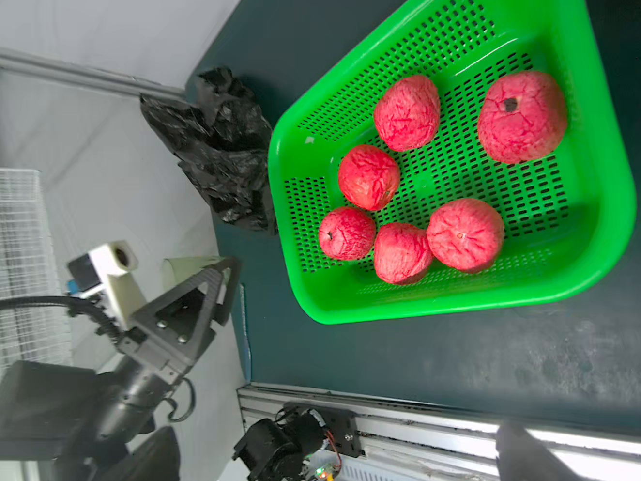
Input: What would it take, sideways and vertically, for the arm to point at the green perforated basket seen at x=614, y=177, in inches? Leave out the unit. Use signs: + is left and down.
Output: (-7.4, -1.6)
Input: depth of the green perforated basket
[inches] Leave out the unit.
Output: 8.3
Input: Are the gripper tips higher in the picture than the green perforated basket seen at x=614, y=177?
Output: no
